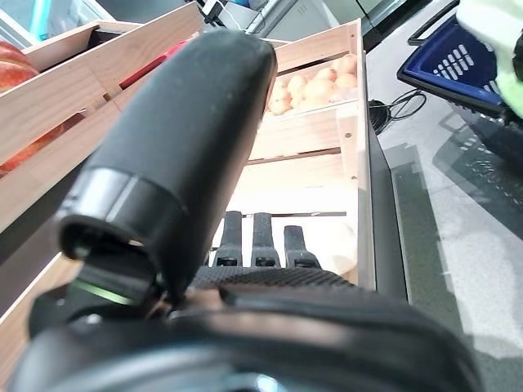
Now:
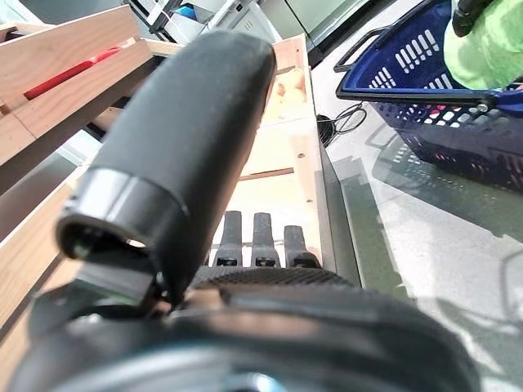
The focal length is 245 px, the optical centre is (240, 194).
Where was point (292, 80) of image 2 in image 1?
[344, 65]
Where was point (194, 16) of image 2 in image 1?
[248, 4]
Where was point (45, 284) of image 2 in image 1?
hidden
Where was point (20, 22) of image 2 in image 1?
[102, 20]
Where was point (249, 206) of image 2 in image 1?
[298, 183]
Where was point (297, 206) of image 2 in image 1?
[344, 184]
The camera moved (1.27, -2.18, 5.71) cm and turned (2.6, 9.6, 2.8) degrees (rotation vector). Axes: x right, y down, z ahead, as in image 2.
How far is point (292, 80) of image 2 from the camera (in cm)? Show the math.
Same point in image 1: (344, 65)
Lens distortion: small
With the camera's turn undone = (344, 65) rotated by (-2.6, -9.6, -2.8) degrees = (291, 81)
Disparity in x = 291 − 292 = -1 px, too small to triangulate
Estimated depth ≈ 57.8 cm
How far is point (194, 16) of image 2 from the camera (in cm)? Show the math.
Same point in image 1: (248, 4)
Lens distortion: small
With the camera's turn undone = (248, 4) rotated by (-2.6, -9.6, -2.8) degrees = (198, 20)
Disparity in x = 198 − 194 = 4 px, too small to triangulate
Estimated depth ≈ 170.3 cm
